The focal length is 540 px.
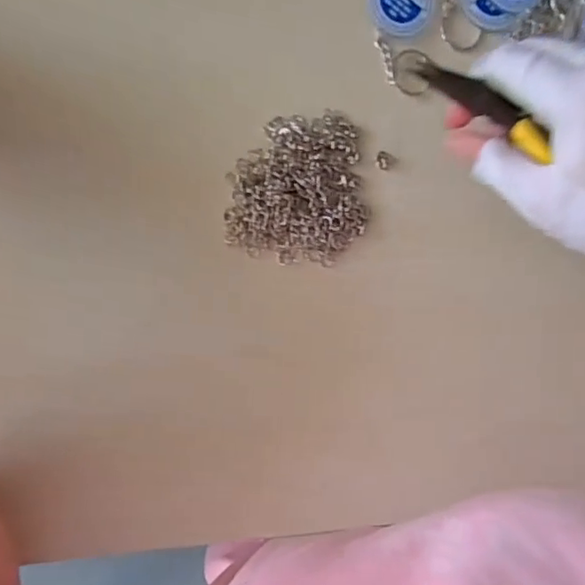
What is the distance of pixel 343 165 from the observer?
319mm

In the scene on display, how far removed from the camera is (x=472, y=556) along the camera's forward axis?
0.210 m

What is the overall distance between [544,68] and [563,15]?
0.357 ft

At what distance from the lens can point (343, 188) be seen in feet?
1.040

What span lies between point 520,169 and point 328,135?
11.0cm

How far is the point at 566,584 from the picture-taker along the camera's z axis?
183mm

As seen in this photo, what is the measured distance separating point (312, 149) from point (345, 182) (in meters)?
0.025

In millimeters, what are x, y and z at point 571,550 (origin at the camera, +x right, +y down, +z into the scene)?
(116, 107, 198)

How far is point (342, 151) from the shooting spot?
12.53 inches

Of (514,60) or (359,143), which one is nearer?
(514,60)

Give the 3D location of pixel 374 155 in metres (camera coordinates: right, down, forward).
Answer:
(0.049, -0.075, 0.321)

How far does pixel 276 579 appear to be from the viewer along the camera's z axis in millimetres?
248

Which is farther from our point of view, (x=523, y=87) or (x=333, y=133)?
(x=333, y=133)

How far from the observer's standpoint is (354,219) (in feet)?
1.032

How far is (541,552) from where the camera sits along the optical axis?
199mm

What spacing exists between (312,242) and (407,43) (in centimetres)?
12.3

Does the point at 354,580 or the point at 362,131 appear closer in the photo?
the point at 354,580

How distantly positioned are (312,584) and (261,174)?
21.9 centimetres

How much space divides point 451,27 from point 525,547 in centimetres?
28.1

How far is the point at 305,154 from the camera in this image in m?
0.317

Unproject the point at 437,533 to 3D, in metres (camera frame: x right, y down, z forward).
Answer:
(0.071, 0.117, 0.239)
